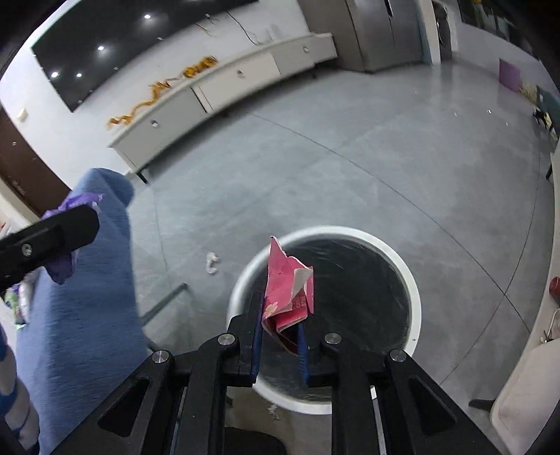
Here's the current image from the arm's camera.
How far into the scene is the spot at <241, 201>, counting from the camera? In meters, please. 0.802 m.
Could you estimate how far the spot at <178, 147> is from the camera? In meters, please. Looks like 1.371 m.
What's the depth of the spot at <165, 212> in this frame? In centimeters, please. It's roughly 95.4 cm from the lens.
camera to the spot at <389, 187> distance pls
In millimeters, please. Depth: 621 mm.
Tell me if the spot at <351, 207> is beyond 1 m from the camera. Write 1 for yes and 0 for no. 0
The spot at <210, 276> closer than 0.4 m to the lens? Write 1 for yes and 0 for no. 0
